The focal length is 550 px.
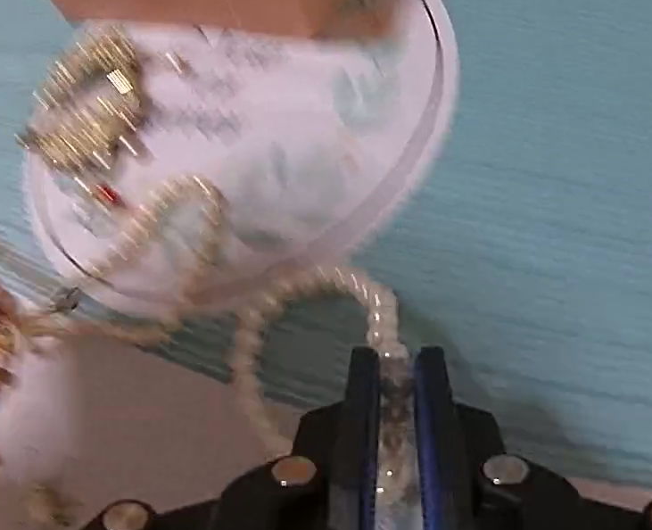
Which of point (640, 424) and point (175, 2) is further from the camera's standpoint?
point (175, 2)

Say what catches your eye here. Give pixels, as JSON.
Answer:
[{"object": "pearl bracelet", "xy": [304, 310]}]

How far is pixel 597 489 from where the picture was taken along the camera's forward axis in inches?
5.43

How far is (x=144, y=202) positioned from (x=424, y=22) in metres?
0.136

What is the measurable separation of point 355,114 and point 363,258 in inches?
2.27

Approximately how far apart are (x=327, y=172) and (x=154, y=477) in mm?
124

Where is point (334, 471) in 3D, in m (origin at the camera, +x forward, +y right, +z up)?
(0.085, 0.001, -0.034)

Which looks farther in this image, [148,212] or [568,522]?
[148,212]

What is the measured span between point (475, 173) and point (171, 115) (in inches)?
5.10

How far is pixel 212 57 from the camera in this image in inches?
9.01

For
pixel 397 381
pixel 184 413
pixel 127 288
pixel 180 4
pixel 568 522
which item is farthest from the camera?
pixel 180 4

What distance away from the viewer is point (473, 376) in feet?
0.522

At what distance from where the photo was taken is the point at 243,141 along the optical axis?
0.682 ft

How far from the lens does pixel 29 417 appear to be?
0.627 feet

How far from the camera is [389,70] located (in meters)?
0.204

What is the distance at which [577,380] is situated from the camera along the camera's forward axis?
0.493 ft

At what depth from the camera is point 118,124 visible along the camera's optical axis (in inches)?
8.62

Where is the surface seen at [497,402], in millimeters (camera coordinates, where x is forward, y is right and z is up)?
(155, 50, -42)
